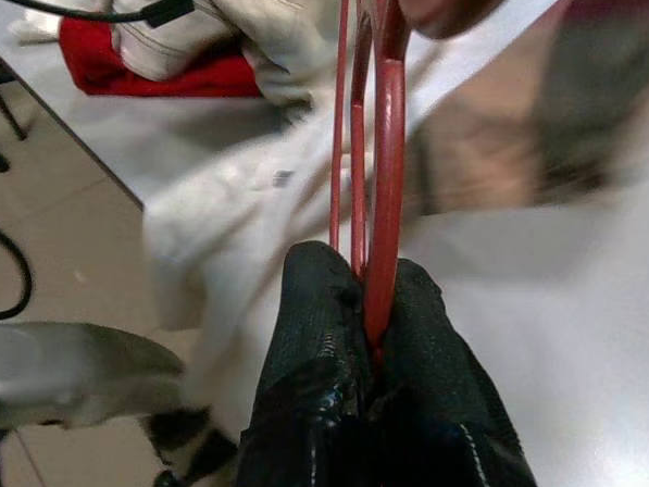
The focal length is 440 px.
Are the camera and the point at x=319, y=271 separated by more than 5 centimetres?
Yes
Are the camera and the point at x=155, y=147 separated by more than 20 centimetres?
Yes
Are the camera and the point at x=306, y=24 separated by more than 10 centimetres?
Yes
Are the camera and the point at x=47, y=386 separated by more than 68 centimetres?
No
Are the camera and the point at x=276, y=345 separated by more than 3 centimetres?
Yes
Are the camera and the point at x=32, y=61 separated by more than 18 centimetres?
Yes
